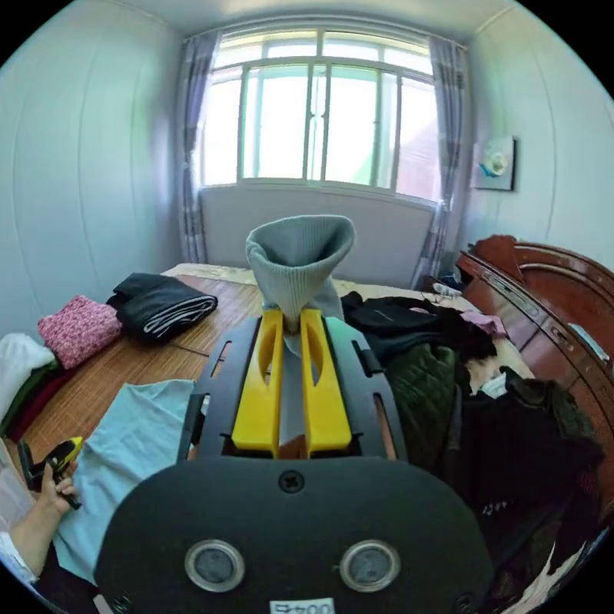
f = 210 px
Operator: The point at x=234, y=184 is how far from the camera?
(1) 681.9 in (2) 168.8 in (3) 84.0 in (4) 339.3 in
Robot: 3
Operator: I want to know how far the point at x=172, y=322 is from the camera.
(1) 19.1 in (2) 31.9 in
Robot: 2
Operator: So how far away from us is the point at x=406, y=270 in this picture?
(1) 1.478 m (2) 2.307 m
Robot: 2
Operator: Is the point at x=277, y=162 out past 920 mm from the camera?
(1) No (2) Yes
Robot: 2
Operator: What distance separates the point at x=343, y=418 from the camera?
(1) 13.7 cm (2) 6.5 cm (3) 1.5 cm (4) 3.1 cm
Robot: 2
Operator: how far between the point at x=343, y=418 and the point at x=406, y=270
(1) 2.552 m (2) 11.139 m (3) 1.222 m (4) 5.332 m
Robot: 1
